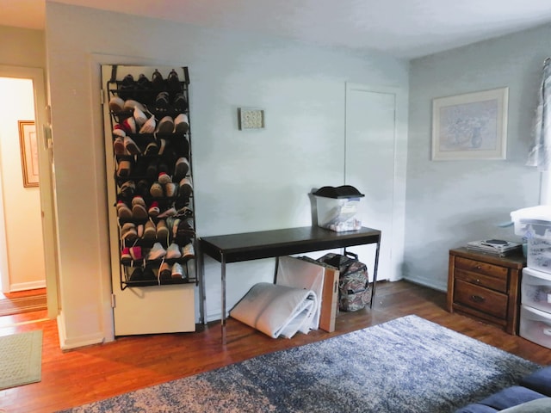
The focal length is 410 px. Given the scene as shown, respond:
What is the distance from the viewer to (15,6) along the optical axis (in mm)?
2658

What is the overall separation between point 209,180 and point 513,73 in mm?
2626

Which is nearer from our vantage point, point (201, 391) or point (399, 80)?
point (201, 391)

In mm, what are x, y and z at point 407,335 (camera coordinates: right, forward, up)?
(973, 2992, -947)

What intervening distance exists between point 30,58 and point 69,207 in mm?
1361

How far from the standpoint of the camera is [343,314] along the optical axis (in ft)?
11.2

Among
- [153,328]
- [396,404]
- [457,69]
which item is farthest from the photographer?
[457,69]

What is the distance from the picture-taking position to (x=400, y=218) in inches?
171

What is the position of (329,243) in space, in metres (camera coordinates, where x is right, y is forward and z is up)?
(0.42, 3.21, -0.30)

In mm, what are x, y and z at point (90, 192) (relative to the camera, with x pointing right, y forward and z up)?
(-1274, 2805, 98)

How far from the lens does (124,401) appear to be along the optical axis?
86.1 inches

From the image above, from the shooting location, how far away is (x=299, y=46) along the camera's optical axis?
3520mm

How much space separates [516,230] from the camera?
2938mm

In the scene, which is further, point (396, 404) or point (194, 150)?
point (194, 150)

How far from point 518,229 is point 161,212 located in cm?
255

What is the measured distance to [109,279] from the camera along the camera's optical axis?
2922 millimetres

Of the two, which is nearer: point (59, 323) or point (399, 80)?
point (59, 323)

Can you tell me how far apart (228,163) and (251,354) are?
1.45m

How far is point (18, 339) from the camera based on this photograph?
300 cm

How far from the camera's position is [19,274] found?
14.1 feet

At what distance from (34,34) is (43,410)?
2.72 meters

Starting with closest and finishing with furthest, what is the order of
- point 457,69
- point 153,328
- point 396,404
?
point 396,404, point 153,328, point 457,69

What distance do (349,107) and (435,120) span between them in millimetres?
883
